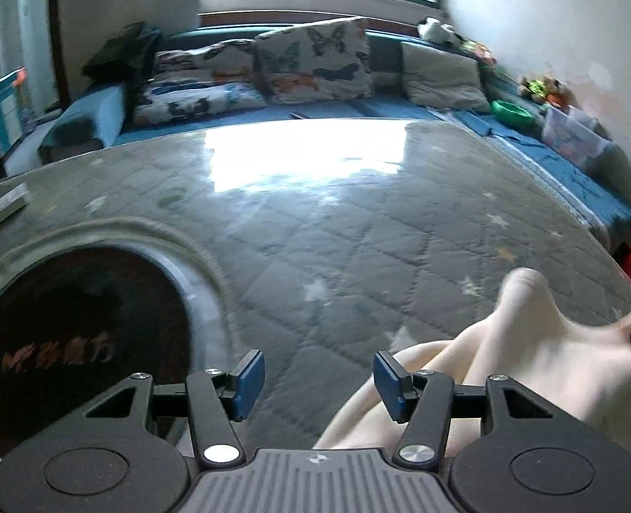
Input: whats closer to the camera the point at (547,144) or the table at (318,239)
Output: The table at (318,239) is the nearer one.
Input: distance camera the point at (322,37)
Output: It's 147.2 cm away.
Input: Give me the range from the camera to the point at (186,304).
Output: Around 22.7 cm.
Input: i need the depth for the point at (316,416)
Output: The camera is 17.3 cm from the point at (316,416).
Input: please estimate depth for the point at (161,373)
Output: 18.5 cm from the camera.
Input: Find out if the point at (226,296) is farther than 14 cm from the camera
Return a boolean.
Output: true
